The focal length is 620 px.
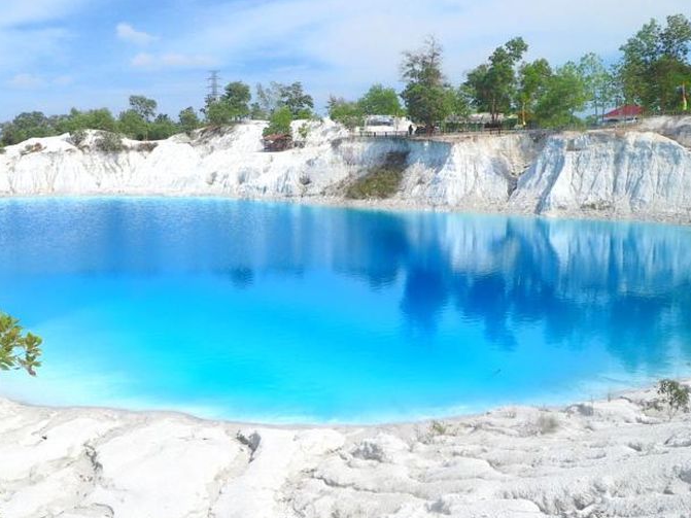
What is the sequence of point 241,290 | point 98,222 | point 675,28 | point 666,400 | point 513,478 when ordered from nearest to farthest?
point 513,478, point 666,400, point 241,290, point 98,222, point 675,28

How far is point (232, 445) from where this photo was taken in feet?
41.5

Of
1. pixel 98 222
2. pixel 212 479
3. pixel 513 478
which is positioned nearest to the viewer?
pixel 513 478

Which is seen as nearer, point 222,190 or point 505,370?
point 505,370

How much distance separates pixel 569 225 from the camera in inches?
1902

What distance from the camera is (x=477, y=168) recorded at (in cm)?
5856

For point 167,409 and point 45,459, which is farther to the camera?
point 167,409

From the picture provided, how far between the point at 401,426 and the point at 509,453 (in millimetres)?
4596

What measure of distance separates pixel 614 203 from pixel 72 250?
40749mm

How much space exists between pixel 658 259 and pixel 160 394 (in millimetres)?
29661

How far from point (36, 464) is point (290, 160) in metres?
62.7

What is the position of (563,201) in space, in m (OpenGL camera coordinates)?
(17.38, 4.65, -52.62)

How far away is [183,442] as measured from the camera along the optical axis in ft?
41.1

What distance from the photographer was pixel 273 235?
45.5 meters

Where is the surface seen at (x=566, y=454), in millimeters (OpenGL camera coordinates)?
(3325, -2989, -9889)

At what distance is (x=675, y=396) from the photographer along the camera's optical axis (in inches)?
532

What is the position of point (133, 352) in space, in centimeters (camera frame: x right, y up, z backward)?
(-719, -317, -2014)

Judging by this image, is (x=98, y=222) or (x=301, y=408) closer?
(x=301, y=408)

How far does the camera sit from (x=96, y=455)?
38.2 ft

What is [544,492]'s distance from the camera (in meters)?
8.18

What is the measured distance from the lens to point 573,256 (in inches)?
1461

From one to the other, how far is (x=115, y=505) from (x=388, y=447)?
16.5 feet

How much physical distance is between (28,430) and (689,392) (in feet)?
48.0
